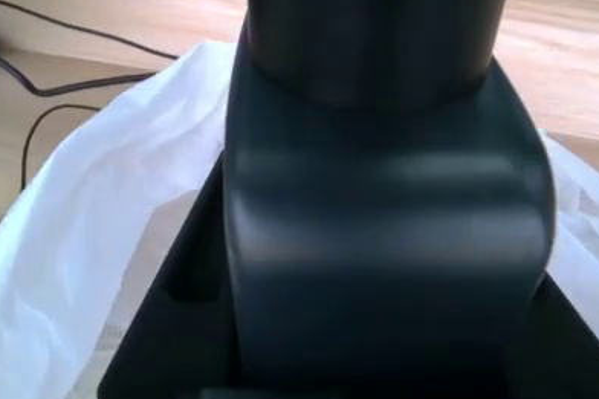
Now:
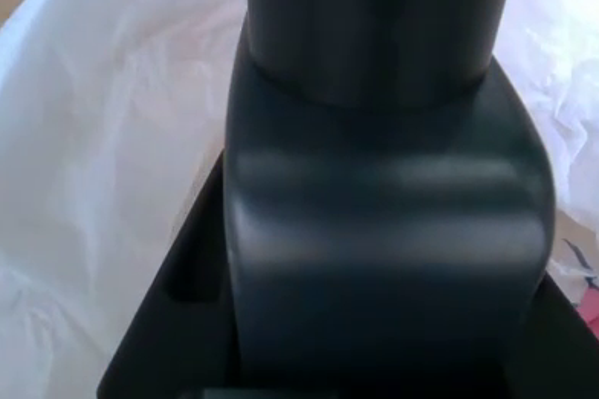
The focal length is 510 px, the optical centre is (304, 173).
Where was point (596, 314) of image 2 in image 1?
hidden
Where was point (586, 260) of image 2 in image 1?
hidden
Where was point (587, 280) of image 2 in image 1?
hidden
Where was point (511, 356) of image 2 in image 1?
on the gripper
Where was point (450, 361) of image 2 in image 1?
on the gripper
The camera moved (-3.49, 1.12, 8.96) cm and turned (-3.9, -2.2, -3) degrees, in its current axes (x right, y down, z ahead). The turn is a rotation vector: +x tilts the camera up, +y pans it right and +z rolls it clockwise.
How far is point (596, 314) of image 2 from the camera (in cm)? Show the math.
Match in image 1: hidden, so can't triangulate
Depth ~ 16.3 cm
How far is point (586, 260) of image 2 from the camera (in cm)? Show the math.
Match in image 1: hidden, so can't triangulate
Depth ~ 17.2 cm
